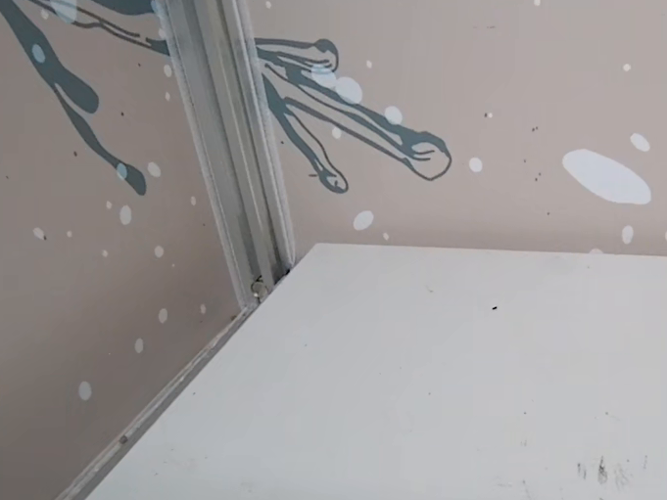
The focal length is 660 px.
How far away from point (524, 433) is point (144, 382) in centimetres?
27.2

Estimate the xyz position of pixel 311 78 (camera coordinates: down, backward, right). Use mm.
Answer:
(-111, -511, -9)

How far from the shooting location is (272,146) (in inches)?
21.25

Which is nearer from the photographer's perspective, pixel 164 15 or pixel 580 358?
pixel 580 358

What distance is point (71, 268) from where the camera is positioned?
420 mm

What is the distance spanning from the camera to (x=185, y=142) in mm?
513

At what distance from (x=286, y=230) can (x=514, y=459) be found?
0.315 metres

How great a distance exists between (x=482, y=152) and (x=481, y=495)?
271 millimetres

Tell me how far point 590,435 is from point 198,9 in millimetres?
364

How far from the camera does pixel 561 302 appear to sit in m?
0.404

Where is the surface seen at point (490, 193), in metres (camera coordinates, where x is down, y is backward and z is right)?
(-0.038, -0.488, 0.118)

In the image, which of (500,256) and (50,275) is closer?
(50,275)

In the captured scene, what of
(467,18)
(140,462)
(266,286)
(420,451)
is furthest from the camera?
(266,286)

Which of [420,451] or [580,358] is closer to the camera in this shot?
[420,451]

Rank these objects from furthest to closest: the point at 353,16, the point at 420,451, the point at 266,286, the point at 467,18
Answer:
the point at 266,286, the point at 353,16, the point at 467,18, the point at 420,451

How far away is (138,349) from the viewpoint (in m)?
0.465

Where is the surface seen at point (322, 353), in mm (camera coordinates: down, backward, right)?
(59, -399, -4)

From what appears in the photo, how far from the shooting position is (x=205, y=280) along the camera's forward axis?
1.740 ft

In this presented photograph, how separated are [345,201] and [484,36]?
0.156 m

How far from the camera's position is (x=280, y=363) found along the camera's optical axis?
398mm

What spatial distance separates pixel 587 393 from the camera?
0.319 m

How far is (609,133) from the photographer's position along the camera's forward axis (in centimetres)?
44.0

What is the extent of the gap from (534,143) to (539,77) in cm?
4.1
